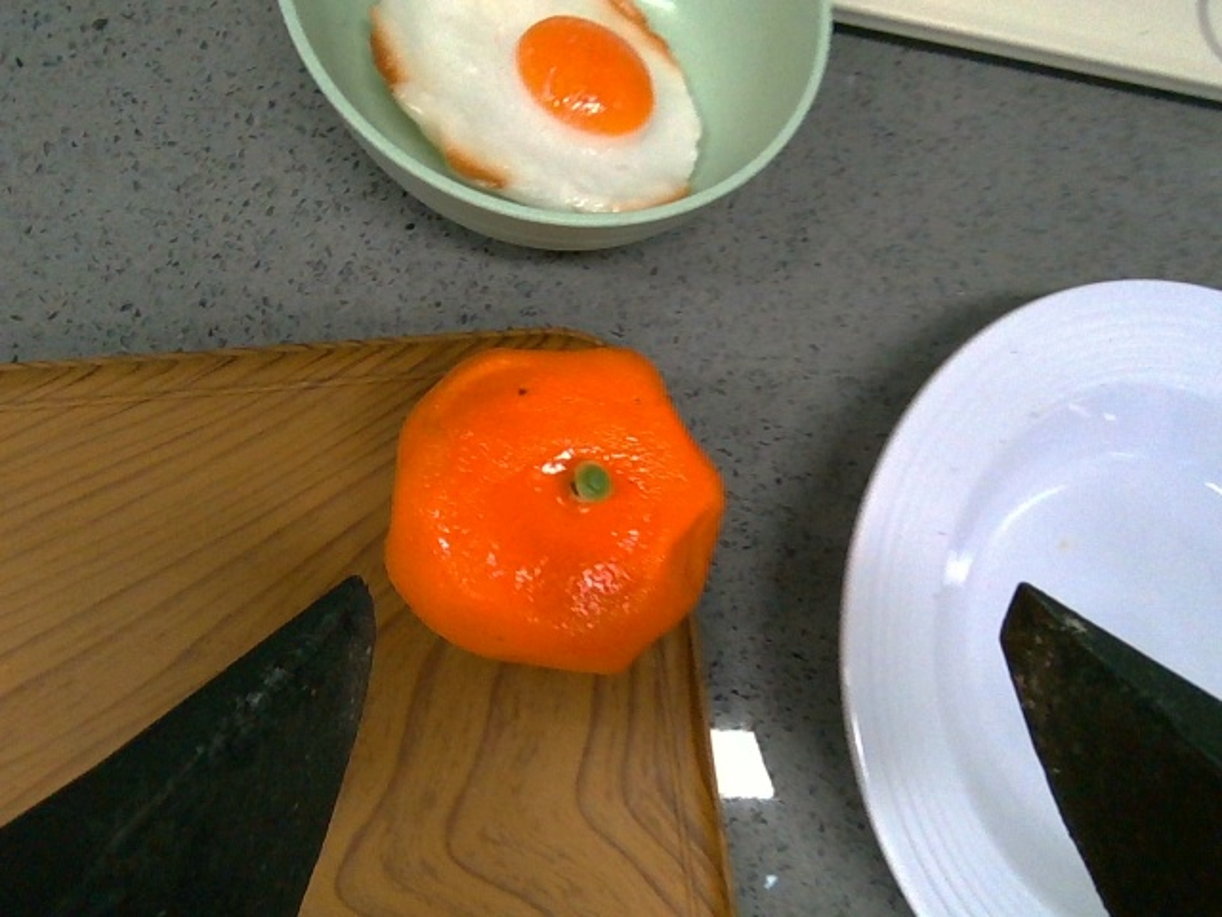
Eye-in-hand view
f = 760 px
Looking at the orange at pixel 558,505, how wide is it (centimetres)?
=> 6.6 cm
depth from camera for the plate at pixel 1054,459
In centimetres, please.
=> 22.6 cm
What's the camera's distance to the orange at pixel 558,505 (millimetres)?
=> 144 mm
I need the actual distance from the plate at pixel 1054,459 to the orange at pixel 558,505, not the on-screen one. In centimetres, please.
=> 16.5 cm
